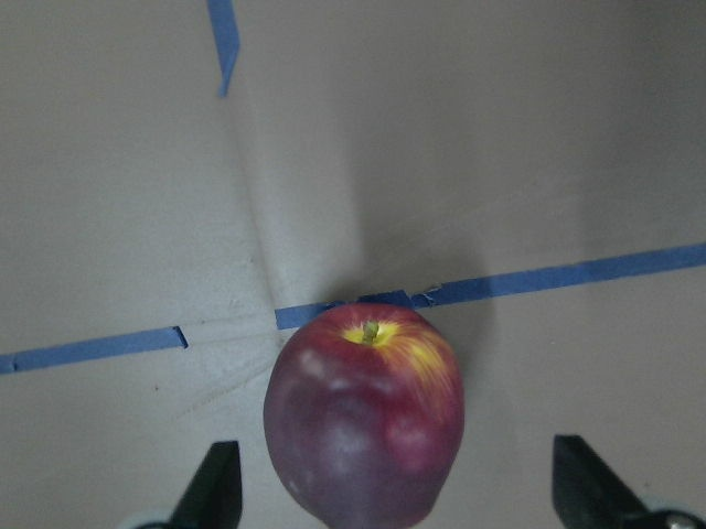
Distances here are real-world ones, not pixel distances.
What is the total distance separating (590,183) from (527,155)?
0.093 feet

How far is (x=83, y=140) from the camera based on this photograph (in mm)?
219

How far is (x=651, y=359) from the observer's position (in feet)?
0.741

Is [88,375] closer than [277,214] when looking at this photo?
No

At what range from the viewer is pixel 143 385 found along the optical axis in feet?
0.806

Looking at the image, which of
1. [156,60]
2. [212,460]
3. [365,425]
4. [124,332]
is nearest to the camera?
[212,460]

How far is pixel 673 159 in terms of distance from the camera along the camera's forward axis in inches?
8.08

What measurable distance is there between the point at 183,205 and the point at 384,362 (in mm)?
113

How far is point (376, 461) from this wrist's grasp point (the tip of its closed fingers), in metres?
0.012

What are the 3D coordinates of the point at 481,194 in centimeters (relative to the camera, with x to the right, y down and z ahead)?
(5.2, -2.9, 21.4)

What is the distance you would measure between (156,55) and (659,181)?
0.211 meters

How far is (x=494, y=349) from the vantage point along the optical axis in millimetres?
230

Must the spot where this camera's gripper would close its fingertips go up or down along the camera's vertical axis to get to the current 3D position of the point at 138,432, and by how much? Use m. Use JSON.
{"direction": "down", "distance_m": 0.025}

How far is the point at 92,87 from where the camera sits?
214 mm

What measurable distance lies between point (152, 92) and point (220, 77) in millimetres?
29

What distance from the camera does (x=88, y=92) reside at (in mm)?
214

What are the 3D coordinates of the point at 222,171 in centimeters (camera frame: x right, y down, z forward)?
(-5.7, -4.0, 21.8)

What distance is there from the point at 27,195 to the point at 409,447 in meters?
0.196

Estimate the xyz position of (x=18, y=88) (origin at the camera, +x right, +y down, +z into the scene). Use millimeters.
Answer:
(-143, -75, 216)

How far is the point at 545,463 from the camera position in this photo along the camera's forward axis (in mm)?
241

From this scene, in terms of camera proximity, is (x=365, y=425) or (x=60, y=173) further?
(x=60, y=173)

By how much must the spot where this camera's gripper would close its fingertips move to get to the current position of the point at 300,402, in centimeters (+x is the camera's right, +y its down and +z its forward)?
(-3.1, -1.0, 1.7)

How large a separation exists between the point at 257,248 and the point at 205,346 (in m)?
0.054

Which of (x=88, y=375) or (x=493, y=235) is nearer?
(x=493, y=235)

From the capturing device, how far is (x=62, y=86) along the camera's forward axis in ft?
0.704

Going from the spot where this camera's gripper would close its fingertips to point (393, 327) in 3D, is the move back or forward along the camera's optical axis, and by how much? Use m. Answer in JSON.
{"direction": "forward", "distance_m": 0.034}

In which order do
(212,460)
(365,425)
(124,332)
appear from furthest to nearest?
(124,332)
(365,425)
(212,460)
